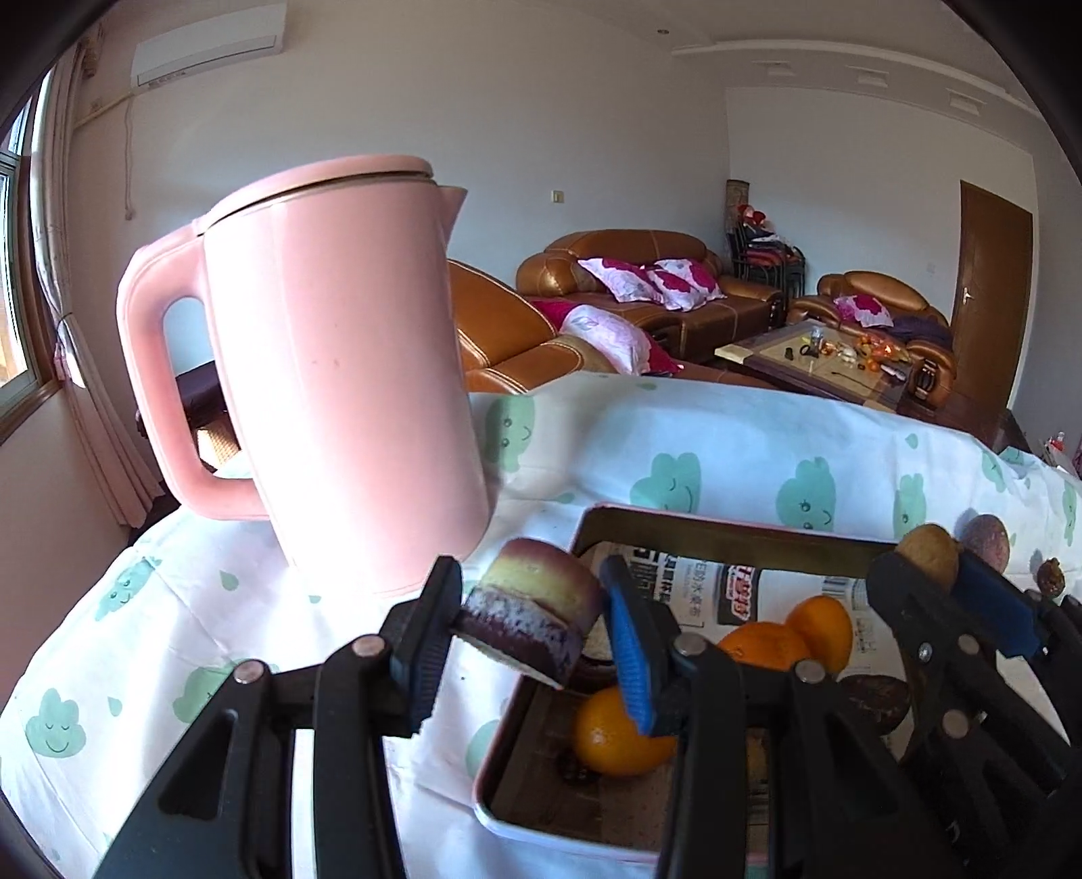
To move the view from the tall pink kettle over to the cut fruit chunk, should the camera pan right or left? right
Would a gripper entering from the left border of the photo reach the tall pink kettle sooner than one entering from the right border? yes
With fake shallow focus locked on the nearest part of the scene, which of the tall pink kettle or the cut fruit chunk would look softer? the tall pink kettle
